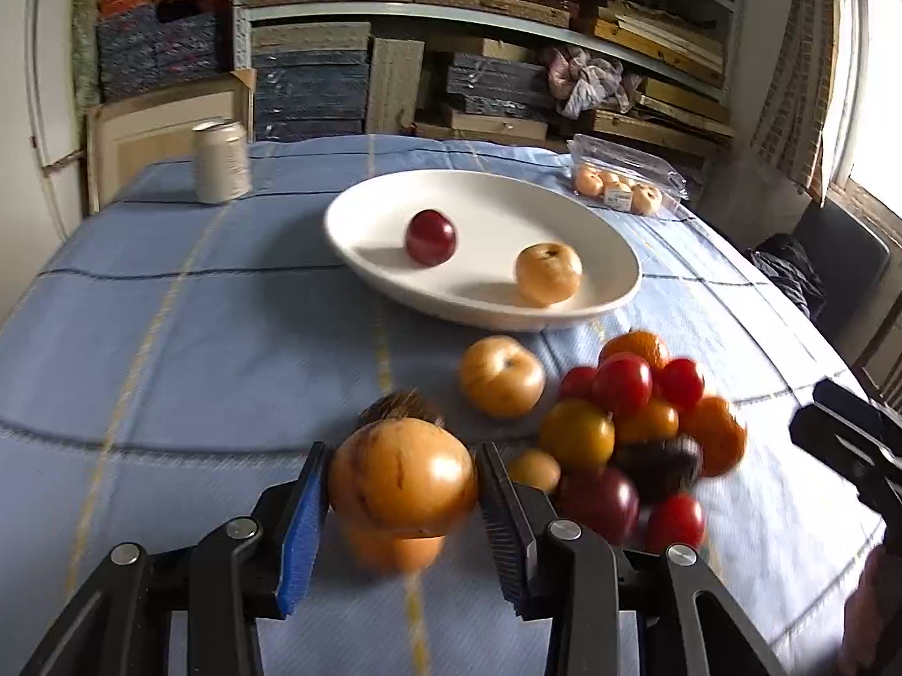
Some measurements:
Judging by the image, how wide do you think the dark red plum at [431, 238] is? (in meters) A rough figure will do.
0.04 m
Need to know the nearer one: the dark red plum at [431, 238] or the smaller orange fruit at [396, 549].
the smaller orange fruit
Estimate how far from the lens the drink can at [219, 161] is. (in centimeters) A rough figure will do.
36 cm
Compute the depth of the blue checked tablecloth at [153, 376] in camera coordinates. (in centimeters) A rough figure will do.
21 cm
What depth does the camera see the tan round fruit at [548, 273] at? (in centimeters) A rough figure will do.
25 cm
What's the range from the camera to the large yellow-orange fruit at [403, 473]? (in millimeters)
100 mm
